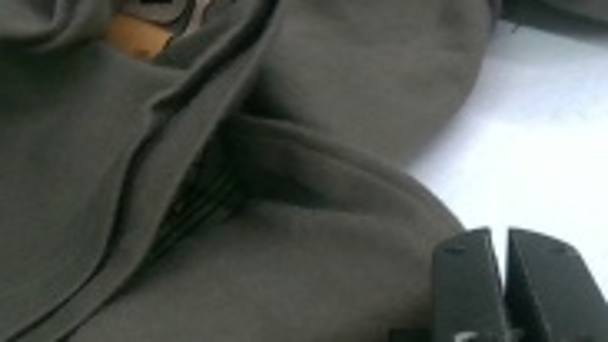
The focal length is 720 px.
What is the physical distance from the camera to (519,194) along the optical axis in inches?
5.69

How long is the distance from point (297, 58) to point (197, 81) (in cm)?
2.1

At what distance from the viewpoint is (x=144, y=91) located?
16.2 centimetres

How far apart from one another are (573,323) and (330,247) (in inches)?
2.08

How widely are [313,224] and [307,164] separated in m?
0.012

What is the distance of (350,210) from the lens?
0.128 meters

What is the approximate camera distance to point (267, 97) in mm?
151

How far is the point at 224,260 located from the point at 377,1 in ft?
0.249

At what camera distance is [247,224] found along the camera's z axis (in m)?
0.136

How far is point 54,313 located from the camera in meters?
0.123

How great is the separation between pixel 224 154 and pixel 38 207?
3.7cm

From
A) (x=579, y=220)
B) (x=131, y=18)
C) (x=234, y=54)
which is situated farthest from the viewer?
(x=131, y=18)

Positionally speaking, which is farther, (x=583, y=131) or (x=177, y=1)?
(x=177, y=1)

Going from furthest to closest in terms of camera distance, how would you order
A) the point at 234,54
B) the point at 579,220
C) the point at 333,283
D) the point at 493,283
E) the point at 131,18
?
the point at 131,18
the point at 234,54
the point at 579,220
the point at 333,283
the point at 493,283

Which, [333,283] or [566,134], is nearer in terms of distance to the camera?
[333,283]

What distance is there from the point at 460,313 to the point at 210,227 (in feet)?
0.223

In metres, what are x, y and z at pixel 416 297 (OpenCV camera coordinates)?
(0.017, 0.019, 0.106)

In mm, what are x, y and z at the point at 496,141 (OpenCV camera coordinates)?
(42, -7, 156)

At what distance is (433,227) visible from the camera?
0.116 m

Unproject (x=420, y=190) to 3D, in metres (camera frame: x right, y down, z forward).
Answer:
(0.020, 0.003, 0.123)

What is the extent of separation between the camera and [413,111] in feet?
0.515

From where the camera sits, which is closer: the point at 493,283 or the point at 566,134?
the point at 493,283

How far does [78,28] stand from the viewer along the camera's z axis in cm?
17.6
